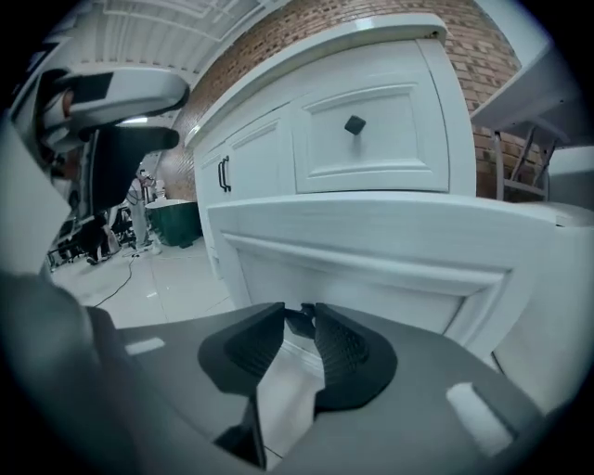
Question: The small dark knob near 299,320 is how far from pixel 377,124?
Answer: 30.2 cm

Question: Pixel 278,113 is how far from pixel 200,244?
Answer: 186.5 cm

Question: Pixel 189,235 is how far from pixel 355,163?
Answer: 228.7 cm

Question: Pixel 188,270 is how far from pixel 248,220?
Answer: 127.6 cm

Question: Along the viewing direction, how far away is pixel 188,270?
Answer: 98.7 cm

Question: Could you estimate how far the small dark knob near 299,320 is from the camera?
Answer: 11.0 cm

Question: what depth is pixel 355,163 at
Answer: 22.4 cm

